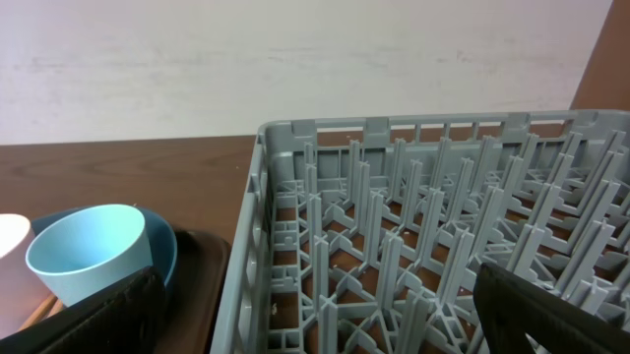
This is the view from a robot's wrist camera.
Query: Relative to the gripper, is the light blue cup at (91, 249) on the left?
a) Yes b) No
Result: a) Yes
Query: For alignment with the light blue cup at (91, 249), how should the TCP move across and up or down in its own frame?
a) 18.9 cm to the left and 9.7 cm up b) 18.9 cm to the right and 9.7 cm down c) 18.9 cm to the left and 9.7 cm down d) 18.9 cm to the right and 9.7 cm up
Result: c) 18.9 cm to the left and 9.7 cm down
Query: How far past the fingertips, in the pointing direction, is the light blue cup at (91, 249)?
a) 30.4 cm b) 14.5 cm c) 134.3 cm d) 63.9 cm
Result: b) 14.5 cm
